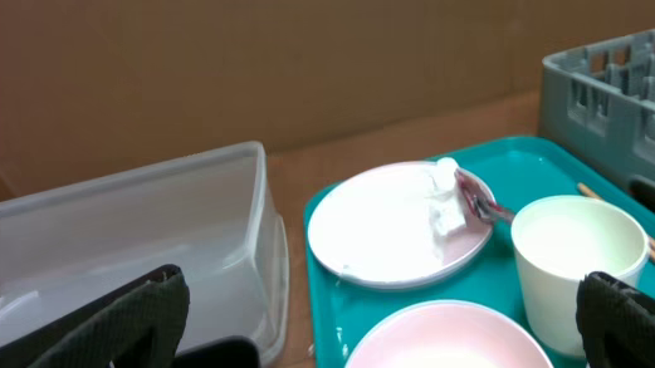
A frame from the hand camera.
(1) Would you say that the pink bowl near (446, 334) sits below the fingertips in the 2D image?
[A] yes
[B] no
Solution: A
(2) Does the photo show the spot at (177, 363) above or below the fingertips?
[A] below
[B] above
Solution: A
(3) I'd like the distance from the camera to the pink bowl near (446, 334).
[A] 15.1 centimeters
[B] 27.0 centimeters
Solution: B
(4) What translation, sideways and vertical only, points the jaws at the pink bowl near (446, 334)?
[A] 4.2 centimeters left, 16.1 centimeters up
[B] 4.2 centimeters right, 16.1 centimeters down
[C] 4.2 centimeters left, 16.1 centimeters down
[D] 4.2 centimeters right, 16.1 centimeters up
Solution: B
